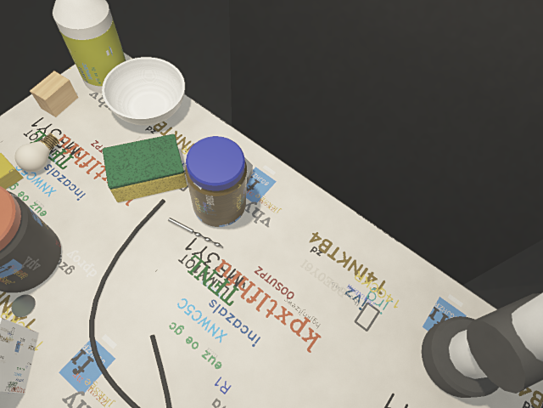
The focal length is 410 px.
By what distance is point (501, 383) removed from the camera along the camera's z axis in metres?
0.34

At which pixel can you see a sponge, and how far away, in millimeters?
[143,167], 494 millimeters

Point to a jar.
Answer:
(216,180)

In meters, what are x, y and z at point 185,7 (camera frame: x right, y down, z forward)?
(-0.327, -0.745, 1.563)

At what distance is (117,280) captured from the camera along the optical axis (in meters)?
0.47

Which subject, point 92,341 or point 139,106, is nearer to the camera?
point 92,341

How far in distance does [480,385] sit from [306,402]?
0.18 meters

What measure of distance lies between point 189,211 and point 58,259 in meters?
0.16

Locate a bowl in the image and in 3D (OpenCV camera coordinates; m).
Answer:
[143,90], at (-0.184, -0.163, 0.593)

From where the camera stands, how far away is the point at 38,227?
1.391 ft

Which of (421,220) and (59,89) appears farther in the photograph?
(421,220)

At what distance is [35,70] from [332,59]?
1.09m

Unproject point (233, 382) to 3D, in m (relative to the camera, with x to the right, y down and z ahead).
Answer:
(-0.040, 0.187, 0.432)

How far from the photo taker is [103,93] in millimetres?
539

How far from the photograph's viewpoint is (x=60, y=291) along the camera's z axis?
18.18 inches

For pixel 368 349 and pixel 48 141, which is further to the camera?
pixel 48 141

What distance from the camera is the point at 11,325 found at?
0.39 meters

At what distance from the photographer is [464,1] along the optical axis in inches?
21.99

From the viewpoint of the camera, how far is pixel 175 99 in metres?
0.58

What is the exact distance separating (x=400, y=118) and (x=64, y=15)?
573 millimetres
